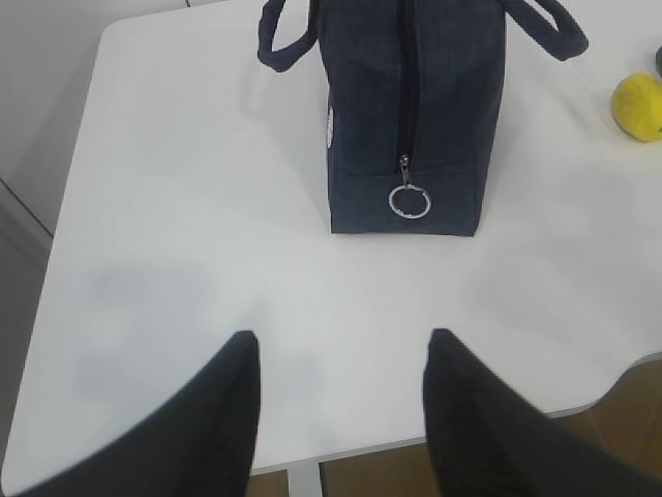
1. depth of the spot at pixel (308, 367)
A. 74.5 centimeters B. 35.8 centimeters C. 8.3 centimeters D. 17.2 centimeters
B
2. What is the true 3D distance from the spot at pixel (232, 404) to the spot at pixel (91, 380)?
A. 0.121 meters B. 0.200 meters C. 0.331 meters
C
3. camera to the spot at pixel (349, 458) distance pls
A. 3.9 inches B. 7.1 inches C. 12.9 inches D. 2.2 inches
C
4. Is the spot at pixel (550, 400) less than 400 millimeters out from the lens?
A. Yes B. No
A
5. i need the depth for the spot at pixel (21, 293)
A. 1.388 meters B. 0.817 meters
B
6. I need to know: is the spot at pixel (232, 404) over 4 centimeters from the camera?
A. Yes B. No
A
